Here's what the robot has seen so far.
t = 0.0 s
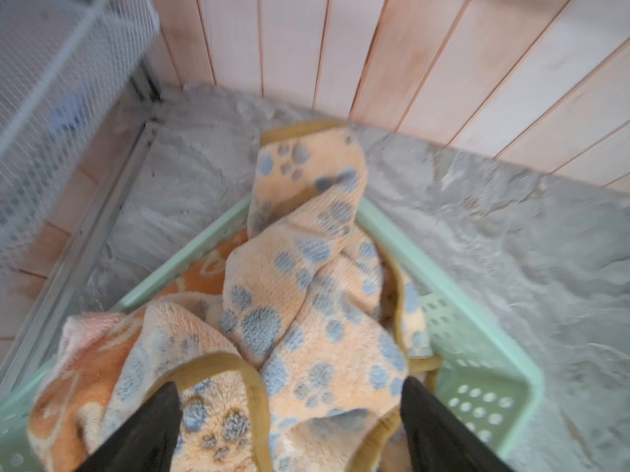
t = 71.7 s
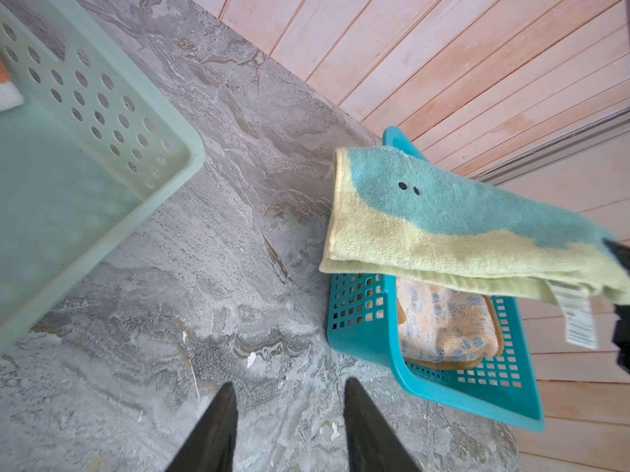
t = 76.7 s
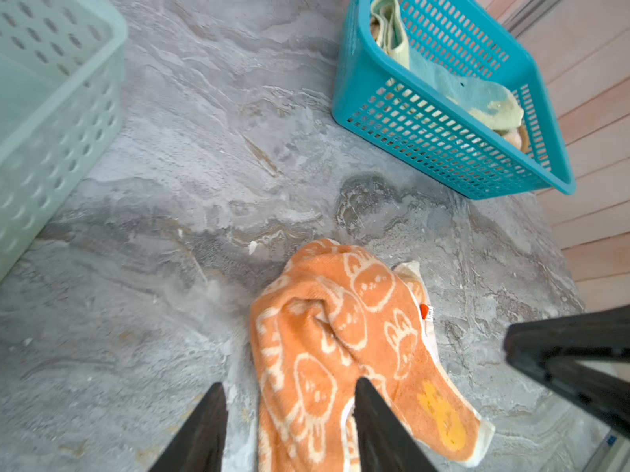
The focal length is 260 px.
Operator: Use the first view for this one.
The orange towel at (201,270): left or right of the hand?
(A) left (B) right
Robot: (A)
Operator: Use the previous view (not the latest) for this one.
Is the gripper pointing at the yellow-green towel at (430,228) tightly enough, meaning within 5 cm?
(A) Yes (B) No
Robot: (B)
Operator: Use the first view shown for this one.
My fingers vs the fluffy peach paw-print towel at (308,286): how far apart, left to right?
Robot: 1.5 cm right
